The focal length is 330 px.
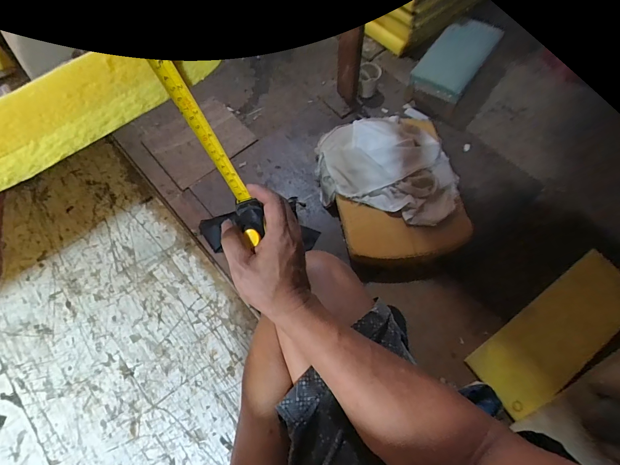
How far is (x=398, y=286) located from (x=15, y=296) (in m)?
1.108

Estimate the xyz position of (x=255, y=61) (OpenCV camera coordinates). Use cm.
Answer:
(-29.6, -93.1, 177.9)

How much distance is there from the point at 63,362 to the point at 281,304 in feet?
1.489

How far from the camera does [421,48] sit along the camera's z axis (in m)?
1.783

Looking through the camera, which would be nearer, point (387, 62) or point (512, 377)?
point (512, 377)

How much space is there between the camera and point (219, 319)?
1.827ft

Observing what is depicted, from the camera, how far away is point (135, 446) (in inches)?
19.44

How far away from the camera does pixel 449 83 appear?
152.6cm

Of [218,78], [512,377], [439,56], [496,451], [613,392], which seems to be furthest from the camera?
[218,78]

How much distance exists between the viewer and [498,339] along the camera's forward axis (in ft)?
4.001

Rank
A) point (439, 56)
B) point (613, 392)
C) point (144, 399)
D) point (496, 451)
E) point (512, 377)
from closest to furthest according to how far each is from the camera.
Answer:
point (496, 451)
point (144, 399)
point (613, 392)
point (512, 377)
point (439, 56)

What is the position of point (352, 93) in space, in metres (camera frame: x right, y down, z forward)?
(0.210, -0.693, 1.629)

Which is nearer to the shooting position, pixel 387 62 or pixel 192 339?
pixel 192 339

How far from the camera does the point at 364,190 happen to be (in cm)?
132.1

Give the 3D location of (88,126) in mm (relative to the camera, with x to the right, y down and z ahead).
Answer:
(-182, -87, 268)

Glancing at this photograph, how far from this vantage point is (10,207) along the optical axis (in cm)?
66.2

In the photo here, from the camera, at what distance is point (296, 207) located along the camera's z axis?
4.753 feet

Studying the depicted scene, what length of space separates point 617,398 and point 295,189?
1.360 metres

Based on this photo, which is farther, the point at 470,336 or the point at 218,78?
the point at 218,78

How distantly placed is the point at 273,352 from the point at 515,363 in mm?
1204

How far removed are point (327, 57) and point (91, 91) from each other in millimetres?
1689

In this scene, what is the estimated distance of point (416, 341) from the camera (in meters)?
1.239

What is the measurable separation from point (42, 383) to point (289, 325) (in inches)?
18.95
